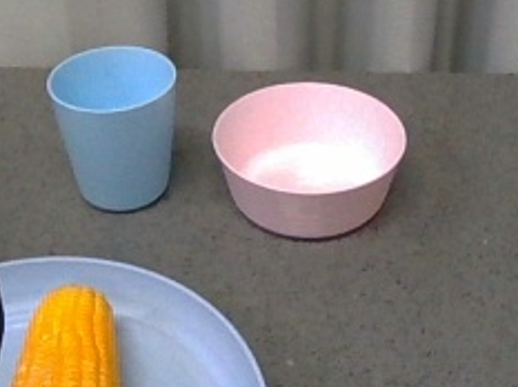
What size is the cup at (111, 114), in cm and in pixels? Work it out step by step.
Actual size ≈ 10.4 cm
Edge pixels: (111, 47), (111, 210)
Size in pixels = 210 - 47 = 163 px
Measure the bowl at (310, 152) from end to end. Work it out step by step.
Actual size ≈ 11.1 cm
Edge pixels: (221, 160), (399, 160)
Size in pixels = 399 - 221 = 178 px
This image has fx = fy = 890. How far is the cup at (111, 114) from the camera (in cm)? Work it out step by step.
Distance = focal length * actual size / size in pixels = 890 * 10.4 / 163 = 56.8 cm
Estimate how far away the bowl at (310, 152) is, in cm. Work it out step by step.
Distance = focal length * actual size / size in pixels = 890 * 11.1 / 178 = 55.5 cm
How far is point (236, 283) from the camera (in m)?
0.50
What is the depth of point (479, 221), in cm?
54.6
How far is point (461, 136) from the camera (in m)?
0.63
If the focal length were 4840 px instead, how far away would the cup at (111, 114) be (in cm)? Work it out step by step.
Distance = focal length * actual size / size in pixels = 4840 * 10.4 / 163 = 308.8 cm
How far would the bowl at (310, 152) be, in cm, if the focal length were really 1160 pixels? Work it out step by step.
Distance = focal length * actual size / size in pixels = 1160 * 11.1 / 178 = 72.3 cm
